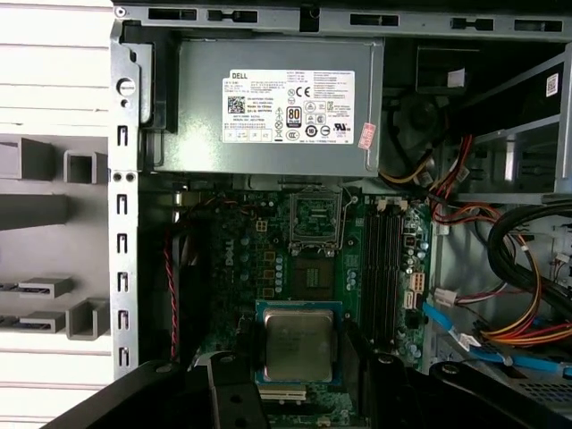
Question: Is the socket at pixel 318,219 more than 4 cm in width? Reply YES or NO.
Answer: YES

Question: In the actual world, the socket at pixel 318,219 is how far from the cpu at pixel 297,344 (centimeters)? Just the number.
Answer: 21.0

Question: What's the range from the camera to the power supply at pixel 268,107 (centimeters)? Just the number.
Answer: 20.8

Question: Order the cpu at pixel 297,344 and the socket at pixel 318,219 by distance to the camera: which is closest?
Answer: cpu

